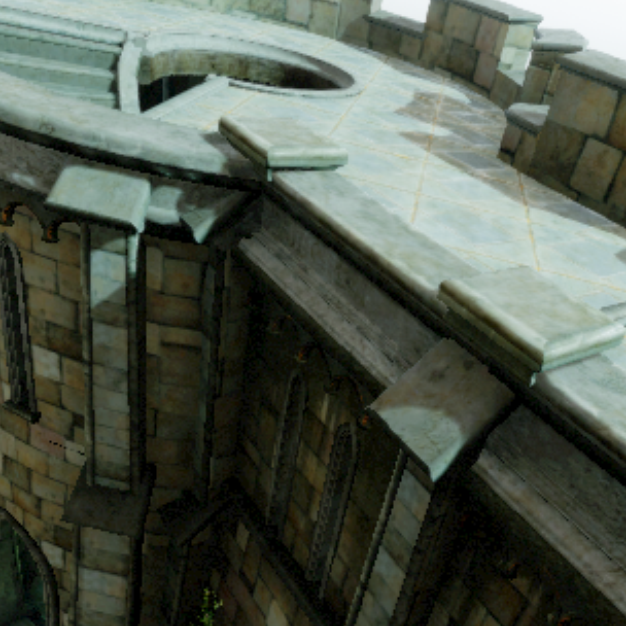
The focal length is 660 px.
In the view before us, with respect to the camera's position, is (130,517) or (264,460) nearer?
(264,460)

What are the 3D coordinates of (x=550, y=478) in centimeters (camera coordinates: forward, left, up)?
(426, -163, -113)

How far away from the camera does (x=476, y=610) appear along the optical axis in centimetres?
527

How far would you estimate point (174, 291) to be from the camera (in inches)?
305

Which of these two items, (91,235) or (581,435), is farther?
(91,235)

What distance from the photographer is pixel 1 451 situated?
397 inches

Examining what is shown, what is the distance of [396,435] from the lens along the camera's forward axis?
448 centimetres

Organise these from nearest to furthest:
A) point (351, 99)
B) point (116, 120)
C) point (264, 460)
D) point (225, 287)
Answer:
point (116, 120) → point (225, 287) → point (264, 460) → point (351, 99)

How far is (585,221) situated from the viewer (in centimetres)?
732

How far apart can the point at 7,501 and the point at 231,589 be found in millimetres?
3713

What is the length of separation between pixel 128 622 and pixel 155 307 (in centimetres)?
492

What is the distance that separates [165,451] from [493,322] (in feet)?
19.7

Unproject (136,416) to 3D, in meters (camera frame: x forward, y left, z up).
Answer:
(8.32, 2.09, -1.29)

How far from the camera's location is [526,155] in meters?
8.45

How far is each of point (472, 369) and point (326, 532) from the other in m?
3.60

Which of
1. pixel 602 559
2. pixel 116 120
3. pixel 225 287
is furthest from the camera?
pixel 225 287

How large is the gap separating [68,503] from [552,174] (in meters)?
7.57

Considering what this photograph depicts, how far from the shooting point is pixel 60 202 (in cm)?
673

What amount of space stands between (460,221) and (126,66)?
656cm

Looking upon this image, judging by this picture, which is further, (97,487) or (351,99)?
(351,99)

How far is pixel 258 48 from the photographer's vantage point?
41.1 feet

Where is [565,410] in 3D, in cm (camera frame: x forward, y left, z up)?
(389, -157, -61)

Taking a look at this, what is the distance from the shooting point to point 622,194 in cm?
733
